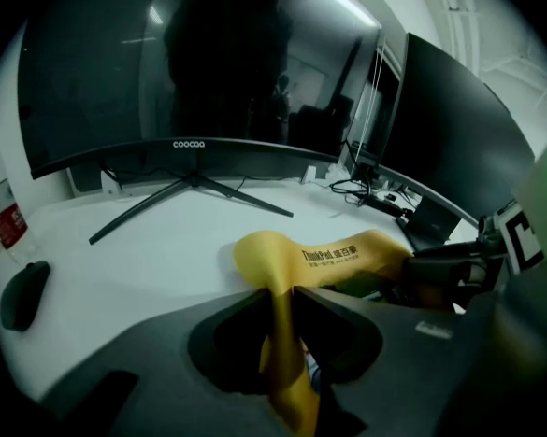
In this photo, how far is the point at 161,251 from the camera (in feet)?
0.45

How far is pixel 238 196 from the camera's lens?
25.5cm

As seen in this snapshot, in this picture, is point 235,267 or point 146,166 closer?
point 235,267

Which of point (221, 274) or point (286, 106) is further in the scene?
point (286, 106)

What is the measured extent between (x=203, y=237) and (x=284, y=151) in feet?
0.64

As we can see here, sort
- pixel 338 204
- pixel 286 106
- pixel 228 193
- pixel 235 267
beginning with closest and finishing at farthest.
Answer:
pixel 235 267
pixel 286 106
pixel 228 193
pixel 338 204

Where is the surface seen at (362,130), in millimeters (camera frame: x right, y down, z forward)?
(726, -731, 943)

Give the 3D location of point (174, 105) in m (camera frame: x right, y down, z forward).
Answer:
(-0.125, -0.144, 0.129)

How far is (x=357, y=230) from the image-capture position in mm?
260

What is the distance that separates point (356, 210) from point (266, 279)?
32.8 cm

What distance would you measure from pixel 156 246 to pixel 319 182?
0.45 meters

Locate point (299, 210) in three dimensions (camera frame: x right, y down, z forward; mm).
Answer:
(53, -16, 283)

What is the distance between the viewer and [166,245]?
0.15 metres

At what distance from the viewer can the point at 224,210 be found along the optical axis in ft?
0.76

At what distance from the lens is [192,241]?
16.3cm

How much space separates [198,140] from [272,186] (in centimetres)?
22.1

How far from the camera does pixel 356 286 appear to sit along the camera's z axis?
0.471 ft

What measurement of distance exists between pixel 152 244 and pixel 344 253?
0.814 feet

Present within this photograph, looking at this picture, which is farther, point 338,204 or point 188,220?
point 338,204

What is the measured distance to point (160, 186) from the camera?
0.25 m

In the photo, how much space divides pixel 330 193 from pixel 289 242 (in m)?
0.32

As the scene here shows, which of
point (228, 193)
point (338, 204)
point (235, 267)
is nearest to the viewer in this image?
point (235, 267)

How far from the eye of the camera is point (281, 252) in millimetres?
134
